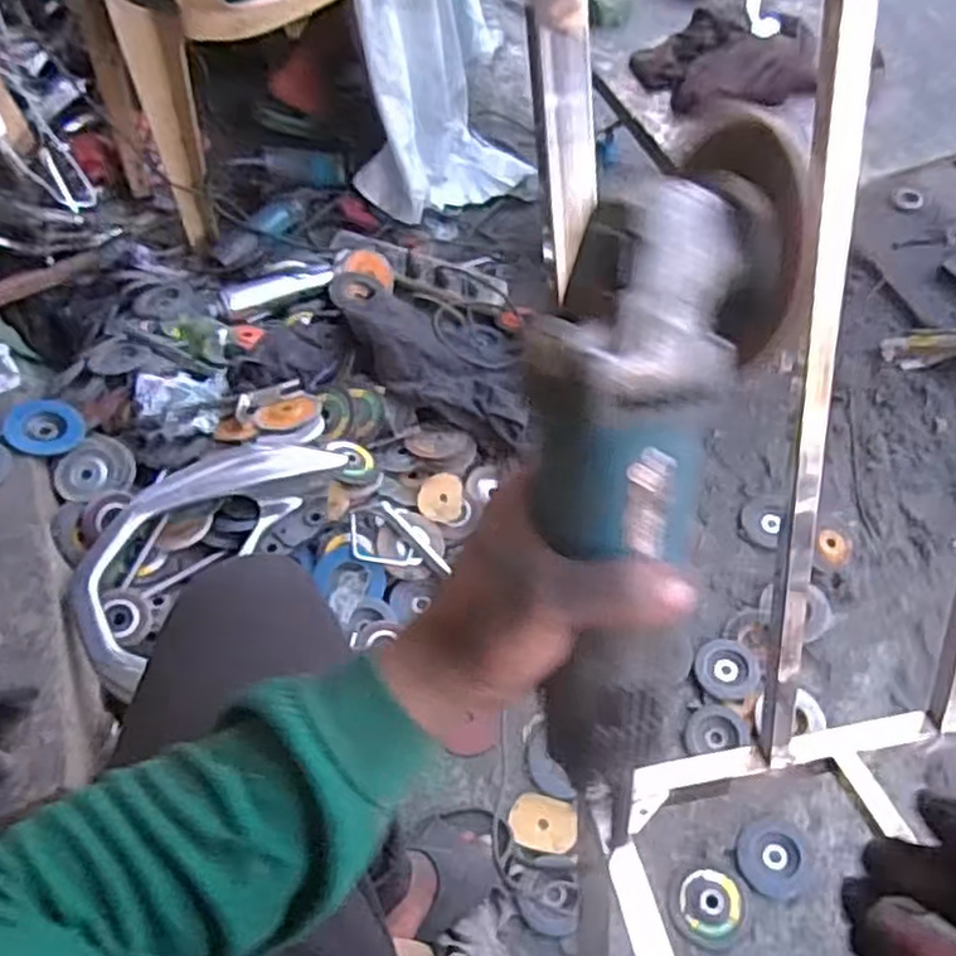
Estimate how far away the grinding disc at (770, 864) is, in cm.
103.9
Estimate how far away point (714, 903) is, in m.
0.999
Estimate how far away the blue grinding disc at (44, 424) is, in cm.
117.9
